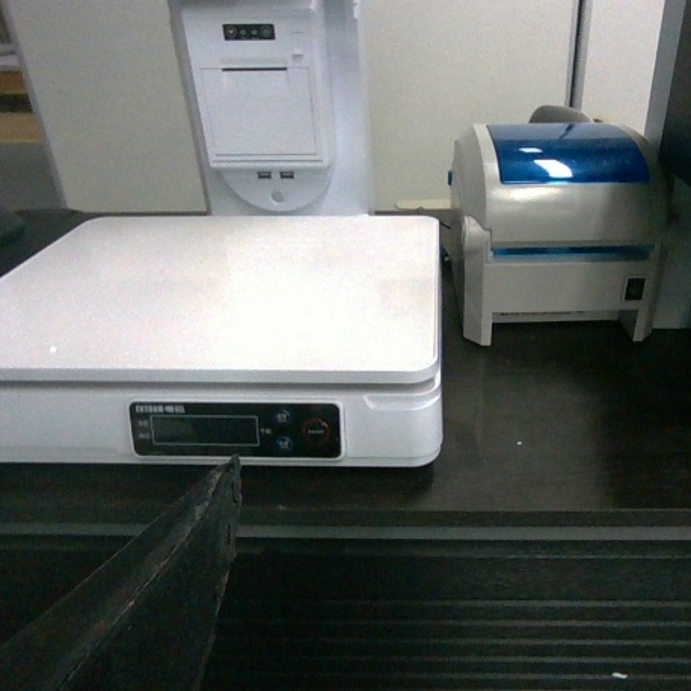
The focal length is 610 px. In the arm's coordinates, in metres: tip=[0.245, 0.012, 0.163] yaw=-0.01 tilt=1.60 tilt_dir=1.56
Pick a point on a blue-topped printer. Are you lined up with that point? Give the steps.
Blue-topped printer: at (557, 233)
Where the gripper would land if lowered vertically: below the picture
Error right in the picture ≈ 0.090 m
Error up in the picture ≈ 0.404 m
Picture right, in the arm's axes = (cos(yaw), sin(yaw)) = (cos(-0.01), sin(-0.01)) = (1.000, -0.010)
Picture up, in the arm's axes = (-sin(yaw), cos(yaw)) = (0.010, 1.000)
Move = error right × picture right + error up × picture up = 0.090 × (1.000, -0.010) + 0.404 × (0.010, 1.000) = (0.094, 0.403) m
Target = tip + move = (0.245, 0.012) + (0.094, 0.403) = (0.339, 0.415) m
Length of the move = √(0.094² + 0.403²) = 0.414 m
Lined up (within 0.02 m)? 0.414 ≥ 0.02, so no
